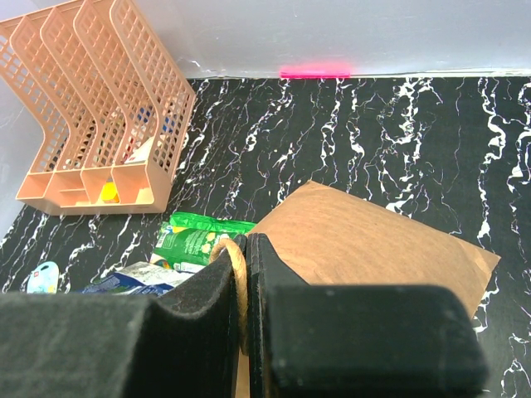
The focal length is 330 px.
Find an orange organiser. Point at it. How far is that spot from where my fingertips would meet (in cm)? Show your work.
Where the fingertips would meet: at (248, 238), depth ≈ 14.9 cm
Orange organiser: at (99, 108), depth ≈ 71.8 cm
Ahead = object depth − fingertip depth = 71.8 − 14.9 = 56.9 cm
Right of the fingertips ≈ -36.1 cm
Down from the fingertips ≈ -22.5 cm
Straight-line distance = √(ahead² + right² + down²) = √(56.9² + (-36.1)² + (-22.5)²) = 71.0 cm
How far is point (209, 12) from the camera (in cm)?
67.6
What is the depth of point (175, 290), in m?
0.085
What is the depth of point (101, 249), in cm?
67.2
